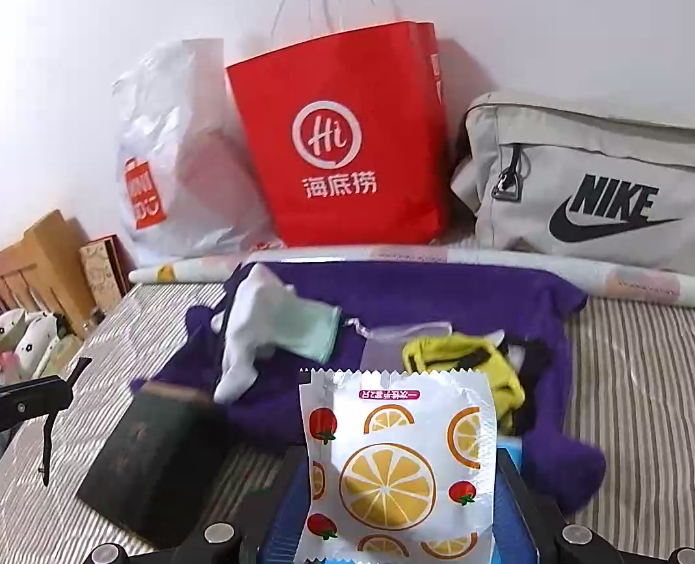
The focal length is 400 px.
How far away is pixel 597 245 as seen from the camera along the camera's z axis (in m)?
0.348

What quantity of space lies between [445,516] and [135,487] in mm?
227

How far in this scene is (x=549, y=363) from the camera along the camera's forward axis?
25.3 cm

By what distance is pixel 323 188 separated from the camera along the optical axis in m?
0.492

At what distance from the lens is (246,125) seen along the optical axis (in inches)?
18.71

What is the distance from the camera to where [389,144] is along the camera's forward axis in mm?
428

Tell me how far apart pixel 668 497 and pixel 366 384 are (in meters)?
0.247

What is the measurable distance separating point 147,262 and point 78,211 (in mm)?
490

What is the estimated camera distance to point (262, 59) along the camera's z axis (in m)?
0.415

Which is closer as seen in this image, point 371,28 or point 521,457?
point 521,457

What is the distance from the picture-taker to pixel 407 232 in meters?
0.485

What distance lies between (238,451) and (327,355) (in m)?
0.116

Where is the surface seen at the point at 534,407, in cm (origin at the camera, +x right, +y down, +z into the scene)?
(12.3, 8.1, 23.5)

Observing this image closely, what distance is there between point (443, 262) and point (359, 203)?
0.142 metres

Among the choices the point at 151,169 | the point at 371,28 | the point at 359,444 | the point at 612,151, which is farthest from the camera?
the point at 151,169

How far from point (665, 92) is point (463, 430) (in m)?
0.540

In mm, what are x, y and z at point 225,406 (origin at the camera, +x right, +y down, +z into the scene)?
(-99, 95, 297)

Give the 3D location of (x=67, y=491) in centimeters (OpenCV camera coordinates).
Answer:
(-30.2, 19.4, 29.9)

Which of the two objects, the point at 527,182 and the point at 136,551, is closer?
the point at 136,551

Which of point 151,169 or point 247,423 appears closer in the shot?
point 247,423

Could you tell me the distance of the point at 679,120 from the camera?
288 mm

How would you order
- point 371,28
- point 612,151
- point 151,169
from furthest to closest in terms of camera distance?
point 151,169 → point 371,28 → point 612,151

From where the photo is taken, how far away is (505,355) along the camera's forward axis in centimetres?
28.0
